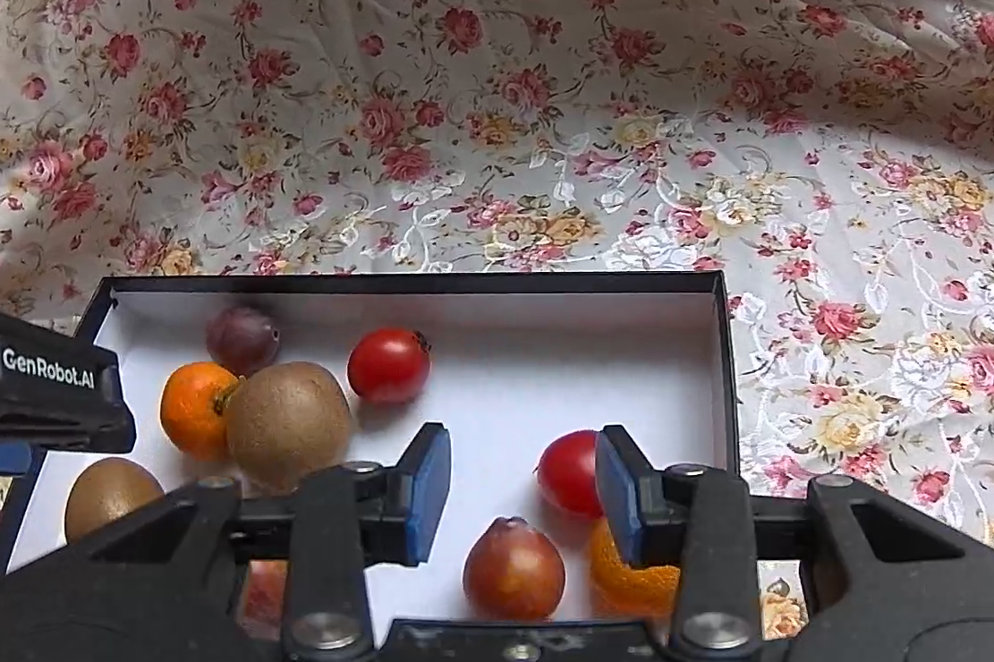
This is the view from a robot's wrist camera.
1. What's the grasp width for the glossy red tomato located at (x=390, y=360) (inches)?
Just about 1.4 inches.
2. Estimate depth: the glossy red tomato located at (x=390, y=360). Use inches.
10.7 inches or so.
